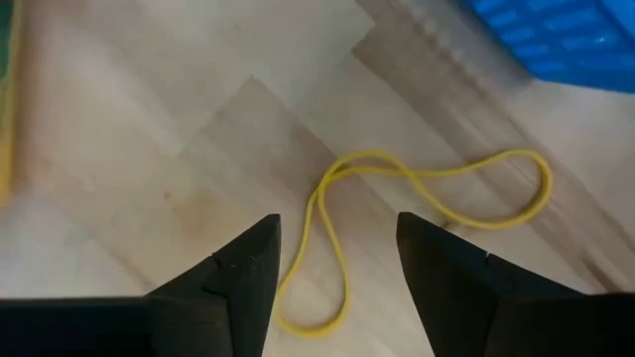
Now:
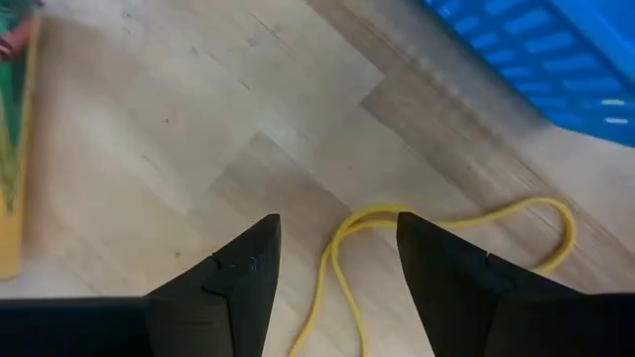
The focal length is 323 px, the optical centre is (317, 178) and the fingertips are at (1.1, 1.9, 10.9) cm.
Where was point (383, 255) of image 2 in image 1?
[367, 198]
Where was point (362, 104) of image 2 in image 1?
[353, 52]
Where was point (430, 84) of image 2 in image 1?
[420, 35]
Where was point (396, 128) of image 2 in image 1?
[386, 77]
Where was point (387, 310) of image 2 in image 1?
[370, 254]
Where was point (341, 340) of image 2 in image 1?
[325, 282]
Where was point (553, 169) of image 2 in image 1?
[533, 123]
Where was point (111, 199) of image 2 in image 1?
[101, 139]
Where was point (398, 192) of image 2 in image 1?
[383, 139]
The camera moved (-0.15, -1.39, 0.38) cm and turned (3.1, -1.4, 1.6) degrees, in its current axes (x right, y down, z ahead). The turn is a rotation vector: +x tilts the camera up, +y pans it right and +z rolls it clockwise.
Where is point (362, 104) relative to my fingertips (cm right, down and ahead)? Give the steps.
Match in image 1: (353, 52)
Lens distortion: small
Corrected for the turn = (353, 52) rotated by (-3.1, 1.4, -1.6) degrees = (357, 70)
Shift in y = 70 - 104 = -34 px
Pixels from centre = 70 - 178 = -108 px
Depth = (focal length * move down - pixels from centre * move ahead) / shift = (323 * (-1.39) - (-108) * 0.38) / (-34) = (-448.97 - (-41.04)) / (-34) = -407.93 / (-34) = 12.0 cm
Right of the camera = (x - centre x) * depth / focal length = (362 - 317) * 12.0 / 323 = 1.7 cm
Down from the camera = (y - centre y) * depth / focal length = (104 - 178) * 12.0 / 323 = -2.7 cm
From the fingertips = (right, down, depth) - fingertips = (1.7, -2.7, 12.0) - (1.1, 1.9, 10.9) = (0.6, -4.6, 1.1) cm
Between the fingers? no
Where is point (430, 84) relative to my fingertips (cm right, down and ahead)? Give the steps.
Match in image 1: (420, 35)
Lens distortion: small
Corrected for the turn = (420, 35) rotated by (-3.1, 1.4, -1.6) degrees = (423, 52)
Shift in y = 52 - 84 = -32 px
Pixels from centre = 52 - 178 = -126 px
Depth = (focal length * move down - pixels from centre * move ahead) / shift = (323 * (-1.39) - (-126) * 0.38) / (-32) = (-448.97 - (-47.88)) / (-32) = -401.09 / (-32) = 12.5 cm
Right of the camera = (x - centre x) * depth / focal length = (430 - 317) * 12.5 / 323 = 4.4 cm
Down from the camera = (y - centre y) * depth / focal length = (84 - 178) * 12.5 / 323 = -3.6 cm
From the fingertips = (right, down, depth) - fingertips = (4.4, -3.6, 12.5) - (1.1, 1.9, 10.9) = (3.3, -5.5, 1.6) cm
Between the fingers? no
